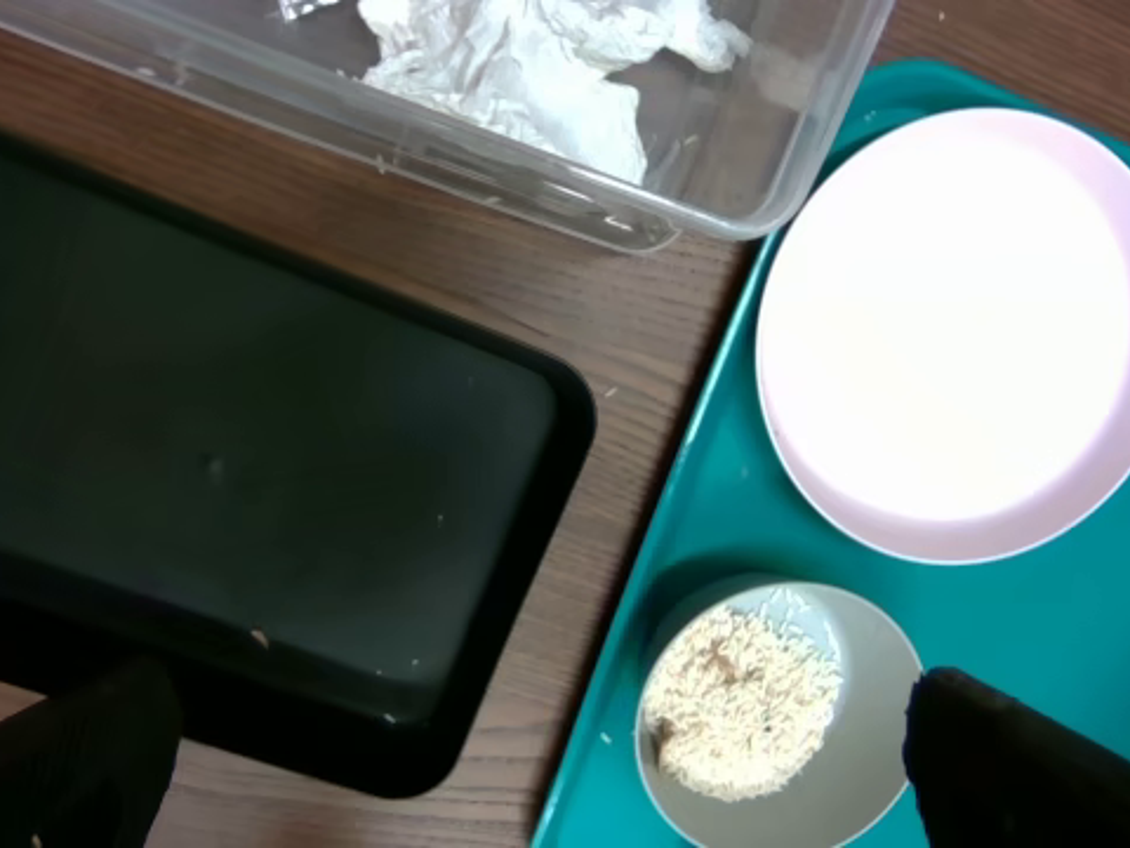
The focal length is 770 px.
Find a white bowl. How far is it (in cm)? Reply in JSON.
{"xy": [975, 314], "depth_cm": 32.9}
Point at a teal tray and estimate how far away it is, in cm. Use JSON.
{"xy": [1117, 625], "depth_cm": 36.4}
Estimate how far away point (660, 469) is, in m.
0.332
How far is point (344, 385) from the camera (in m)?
0.310
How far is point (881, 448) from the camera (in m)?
0.333
